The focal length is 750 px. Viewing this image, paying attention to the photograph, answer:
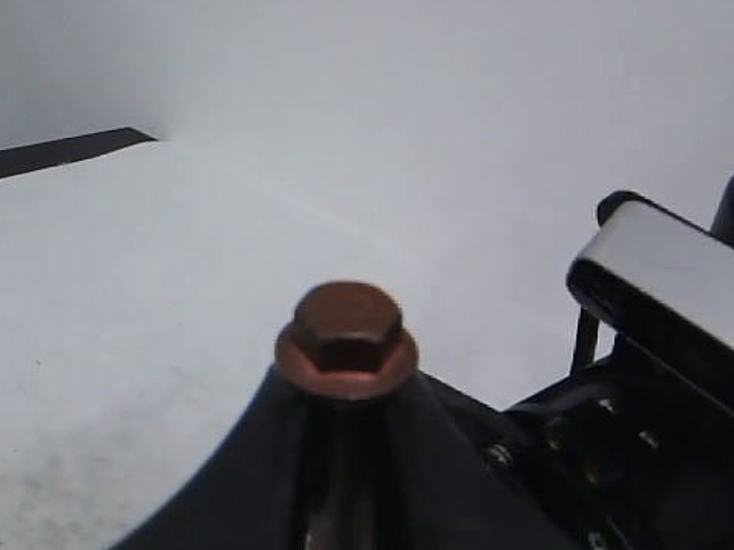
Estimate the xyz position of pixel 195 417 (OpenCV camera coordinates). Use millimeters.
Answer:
(-108, 89, 482)

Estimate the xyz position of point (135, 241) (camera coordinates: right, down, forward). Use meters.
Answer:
(-0.203, -0.029, 0.655)

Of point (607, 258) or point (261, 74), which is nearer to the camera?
point (607, 258)

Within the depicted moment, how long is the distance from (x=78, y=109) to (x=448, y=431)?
0.92 m

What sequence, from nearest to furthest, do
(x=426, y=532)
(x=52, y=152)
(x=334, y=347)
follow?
(x=426, y=532) → (x=334, y=347) → (x=52, y=152)

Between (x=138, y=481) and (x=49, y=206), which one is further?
(x=49, y=206)

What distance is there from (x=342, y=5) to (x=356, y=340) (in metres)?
0.69

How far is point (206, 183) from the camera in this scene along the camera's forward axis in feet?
2.68

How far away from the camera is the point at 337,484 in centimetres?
10.8

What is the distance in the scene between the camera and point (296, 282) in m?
0.68

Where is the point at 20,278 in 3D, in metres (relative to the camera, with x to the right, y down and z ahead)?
(-0.256, 0.002, 0.553)

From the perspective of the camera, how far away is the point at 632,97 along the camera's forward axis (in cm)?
65.4

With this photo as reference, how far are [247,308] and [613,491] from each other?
456mm

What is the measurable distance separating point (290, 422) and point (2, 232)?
1.905 feet

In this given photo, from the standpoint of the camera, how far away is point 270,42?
77.6 cm

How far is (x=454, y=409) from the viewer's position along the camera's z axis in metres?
0.23

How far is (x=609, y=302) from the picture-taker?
7.24 inches

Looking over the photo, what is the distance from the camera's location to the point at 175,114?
0.86 m

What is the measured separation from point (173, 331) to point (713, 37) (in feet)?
1.58

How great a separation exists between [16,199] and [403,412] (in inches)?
25.20

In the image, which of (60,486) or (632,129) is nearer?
(60,486)

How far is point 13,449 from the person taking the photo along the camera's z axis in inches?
16.28

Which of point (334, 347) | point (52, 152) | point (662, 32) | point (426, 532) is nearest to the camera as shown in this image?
point (426, 532)
